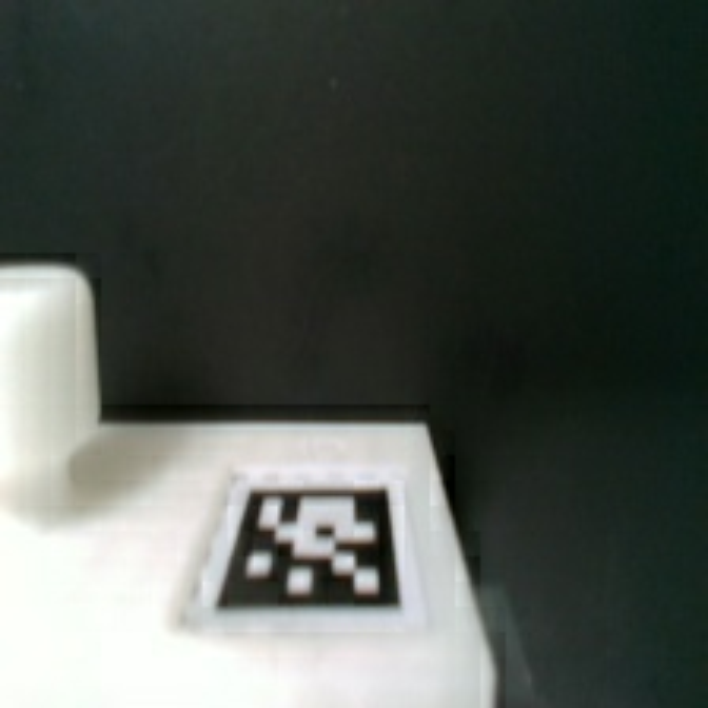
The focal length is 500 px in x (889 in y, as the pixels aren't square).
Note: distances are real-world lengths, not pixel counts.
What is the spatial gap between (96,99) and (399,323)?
0.06m

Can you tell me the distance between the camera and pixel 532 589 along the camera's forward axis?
0.10m

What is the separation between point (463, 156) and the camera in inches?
3.49

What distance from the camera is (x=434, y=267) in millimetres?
92

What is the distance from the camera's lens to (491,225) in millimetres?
90

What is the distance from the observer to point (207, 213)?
9.1 centimetres

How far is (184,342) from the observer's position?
0.09m

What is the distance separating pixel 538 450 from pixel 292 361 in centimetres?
4.8

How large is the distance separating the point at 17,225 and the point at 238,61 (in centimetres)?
4.5

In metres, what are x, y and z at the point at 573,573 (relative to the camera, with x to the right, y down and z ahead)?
(0.043, 0.025, 0.100)

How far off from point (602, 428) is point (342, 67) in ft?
0.20

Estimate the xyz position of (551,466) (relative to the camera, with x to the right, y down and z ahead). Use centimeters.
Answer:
(3.7, 1.3, 9.7)

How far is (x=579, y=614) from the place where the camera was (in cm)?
10.1

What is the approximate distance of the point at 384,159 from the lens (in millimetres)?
89

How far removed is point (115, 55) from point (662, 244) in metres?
0.10

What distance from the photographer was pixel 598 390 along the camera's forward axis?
9.5 cm

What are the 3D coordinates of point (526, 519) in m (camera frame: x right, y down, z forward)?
(0.033, 0.019, 0.098)

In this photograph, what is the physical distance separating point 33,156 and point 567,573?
0.361ft
